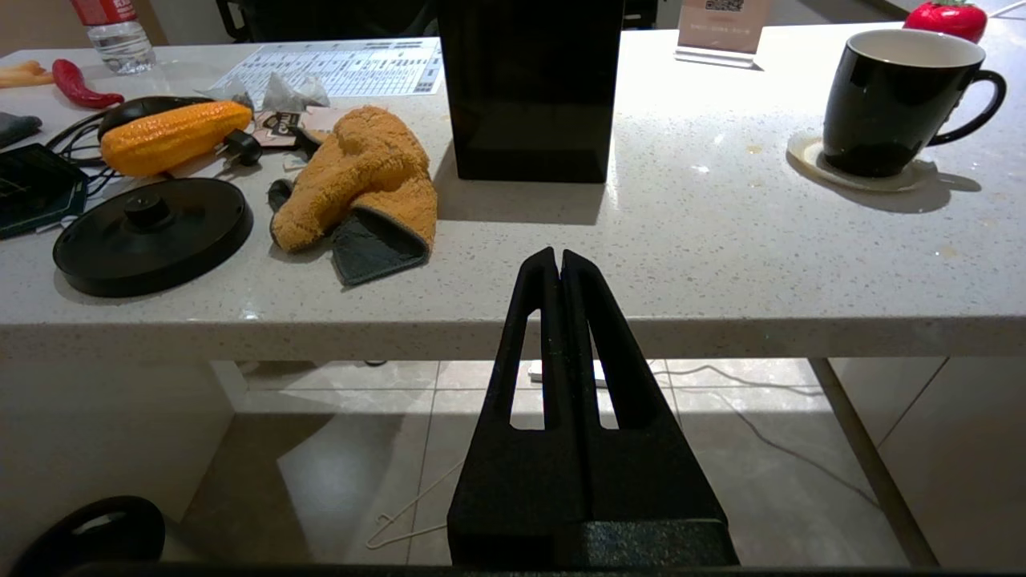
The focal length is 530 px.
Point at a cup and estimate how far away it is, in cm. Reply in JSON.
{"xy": [896, 102], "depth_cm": 39.1}
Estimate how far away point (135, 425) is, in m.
0.985
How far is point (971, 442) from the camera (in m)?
0.860
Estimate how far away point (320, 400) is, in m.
1.296
